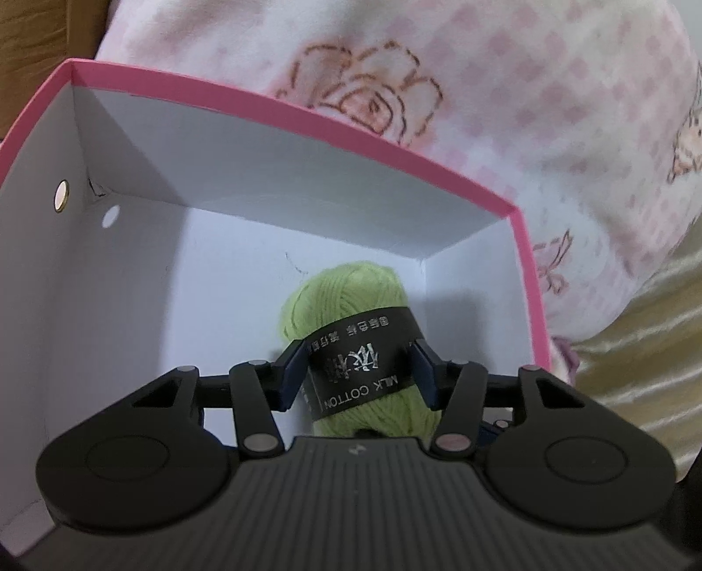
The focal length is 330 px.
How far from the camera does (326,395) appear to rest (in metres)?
0.137

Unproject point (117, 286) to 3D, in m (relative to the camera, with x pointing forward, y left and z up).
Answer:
(0.172, 0.154, -0.010)

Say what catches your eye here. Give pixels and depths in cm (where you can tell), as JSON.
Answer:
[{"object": "pink patterned blanket", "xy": [505, 101], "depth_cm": 17.6}, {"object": "pink-rimmed box", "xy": [307, 114]}, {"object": "green yarn ball", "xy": [351, 298], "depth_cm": 14.8}]

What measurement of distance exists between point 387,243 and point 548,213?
137mm

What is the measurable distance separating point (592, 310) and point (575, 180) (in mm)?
176

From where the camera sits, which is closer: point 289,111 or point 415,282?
point 289,111

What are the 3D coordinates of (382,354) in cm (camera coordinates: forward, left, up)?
(13.8, -1.2, -3.6)

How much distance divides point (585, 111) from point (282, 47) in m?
0.202

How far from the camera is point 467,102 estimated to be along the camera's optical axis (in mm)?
180

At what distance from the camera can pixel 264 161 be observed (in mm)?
159

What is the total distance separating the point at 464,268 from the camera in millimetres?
228

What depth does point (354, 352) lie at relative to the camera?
138 millimetres

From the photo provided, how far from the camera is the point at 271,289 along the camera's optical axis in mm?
225

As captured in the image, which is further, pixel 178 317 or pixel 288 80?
pixel 178 317

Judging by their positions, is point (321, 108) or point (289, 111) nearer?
point (289, 111)

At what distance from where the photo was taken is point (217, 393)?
0.090 metres

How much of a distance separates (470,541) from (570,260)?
0.958 feet

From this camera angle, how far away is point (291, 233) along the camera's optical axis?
0.242m
